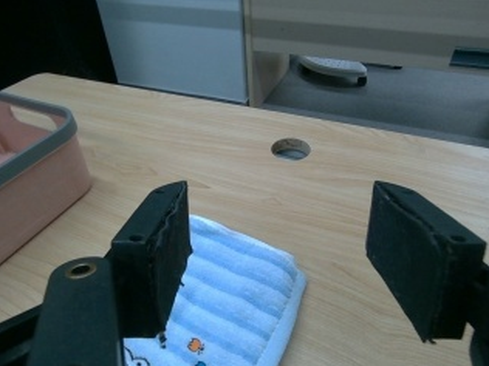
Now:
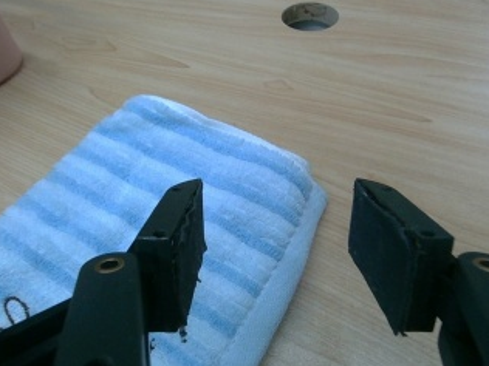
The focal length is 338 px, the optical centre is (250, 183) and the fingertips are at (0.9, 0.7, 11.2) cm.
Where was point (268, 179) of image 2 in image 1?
[270, 269]
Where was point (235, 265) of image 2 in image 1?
[254, 322]
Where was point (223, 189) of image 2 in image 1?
[243, 275]
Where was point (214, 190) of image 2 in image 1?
[238, 277]
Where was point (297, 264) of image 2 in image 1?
[291, 320]
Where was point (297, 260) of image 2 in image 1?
[291, 318]
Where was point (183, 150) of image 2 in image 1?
[216, 251]
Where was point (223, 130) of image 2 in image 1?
[241, 238]
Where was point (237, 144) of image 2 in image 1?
[250, 247]
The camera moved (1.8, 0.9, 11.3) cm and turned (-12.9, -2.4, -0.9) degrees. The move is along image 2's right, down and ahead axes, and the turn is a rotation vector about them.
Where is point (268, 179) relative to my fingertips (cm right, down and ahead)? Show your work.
In image 1: (270, 269)
Lens distortion: small
Without the rotation = (270, 269) rotated by (12.9, 2.4, 0.9) degrees = (283, 192)
Parallax in x = 283 − 268 = 15 px
Pixels from centre = 283 − 250 = 33 px
Depth = (focal length × move right − pixels from centre × move ahead) / parallax = (338 × 1.8 − 33 × 11.3) / 15 = (608.4 − 372.9) / 15 = 235.5 / 15 = 15.7 cm
Right of the camera = (x − centre x) × depth / focal length = (268 − 250) × 15.7 / 338 = 0.8 cm
Down from the camera = (y − centre y) × depth / focal length = (179 − 183) × 15.7 / 338 = -0.2 cm
Offset = (right, down, depth) − fingertips = (0.8, -0.2, 15.7) − (0.9, 0.7, 11.2) = (-0.1, -0.9, 4.5) cm
Between the fingers? no
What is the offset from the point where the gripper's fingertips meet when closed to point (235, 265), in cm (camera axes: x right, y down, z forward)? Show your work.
In image 1: (254, 322)
Lens distortion: small
Without the rotation = (254, 322) rotated by (12.9, 2.4, 0.9) degrees = (266, 240)
Parallax in x = 266 − 235 = 31 px
Pixels from centre = 266 − 250 = 16 px
Depth = (focal length × move right − pixels from centre × move ahead) / parallax = (338 × 1.8 − 16 × 11.3) / 31 = (608.4 − 180.8) / 31 = 427.6 / 31 = 13.8 cm
Right of the camera = (x − centre x) × depth / focal length = (235 − 250) × 13.8 / 338 = -0.6 cm
Down from the camera = (y − centre y) × depth / focal length = (265 − 183) × 13.8 / 338 = 3.3 cm
Offset = (right, down, depth) − fingertips = (-0.6, 3.3, 13.8) − (0.9, 0.7, 11.2) = (-1.5, 2.6, 2.6) cm
Between the fingers? no
